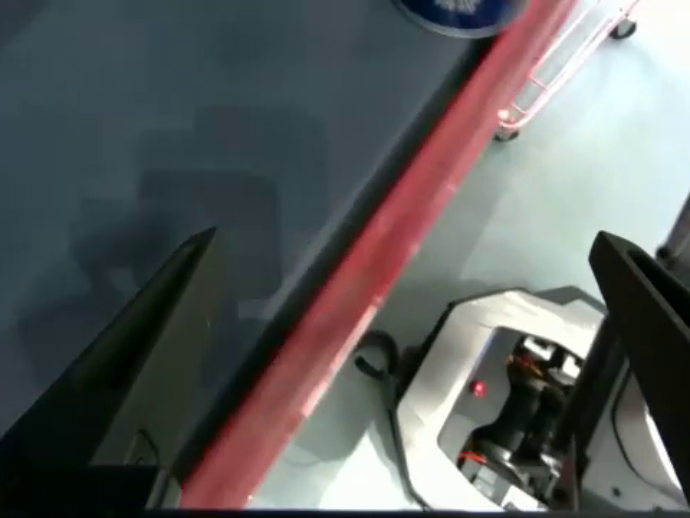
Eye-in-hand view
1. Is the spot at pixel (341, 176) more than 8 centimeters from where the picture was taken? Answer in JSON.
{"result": true}
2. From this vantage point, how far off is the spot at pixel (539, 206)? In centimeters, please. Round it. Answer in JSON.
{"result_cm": 125}
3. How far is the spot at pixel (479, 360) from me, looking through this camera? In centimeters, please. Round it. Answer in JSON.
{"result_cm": 90}
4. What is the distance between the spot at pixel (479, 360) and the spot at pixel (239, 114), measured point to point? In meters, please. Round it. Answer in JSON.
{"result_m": 0.82}
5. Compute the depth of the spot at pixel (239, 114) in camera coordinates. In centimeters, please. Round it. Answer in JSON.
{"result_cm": 18}
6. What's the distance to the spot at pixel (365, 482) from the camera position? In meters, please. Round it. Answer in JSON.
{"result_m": 1.09}
